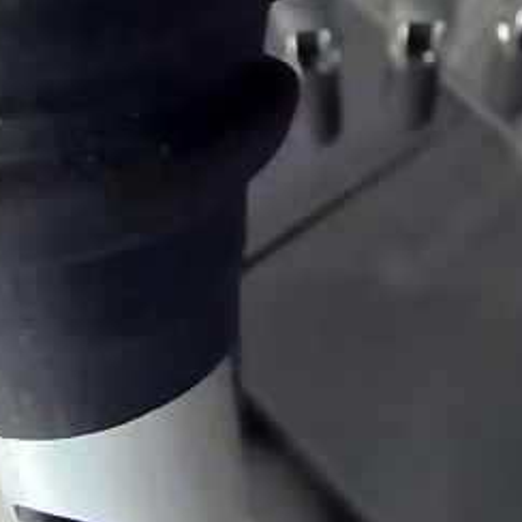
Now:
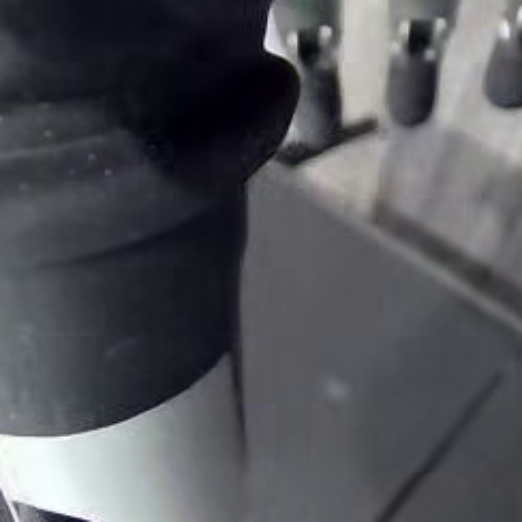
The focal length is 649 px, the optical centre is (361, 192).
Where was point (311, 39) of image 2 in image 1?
on the gripper
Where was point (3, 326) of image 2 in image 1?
on the gripper
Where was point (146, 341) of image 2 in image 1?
on the gripper
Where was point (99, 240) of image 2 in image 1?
on the gripper
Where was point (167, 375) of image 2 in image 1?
on the gripper
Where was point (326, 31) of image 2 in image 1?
on the gripper
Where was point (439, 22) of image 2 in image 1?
on the gripper
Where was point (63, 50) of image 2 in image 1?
on the gripper
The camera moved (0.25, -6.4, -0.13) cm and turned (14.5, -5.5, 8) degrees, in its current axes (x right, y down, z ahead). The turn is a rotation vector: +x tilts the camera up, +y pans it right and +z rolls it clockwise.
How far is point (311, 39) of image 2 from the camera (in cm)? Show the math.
In image 1: it moves with the camera, so can't triangulate
Depth ≈ 15.7 cm
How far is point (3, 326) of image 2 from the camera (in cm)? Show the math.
In image 1: it moves with the camera, so can't triangulate
Depth ≈ 5.5 cm
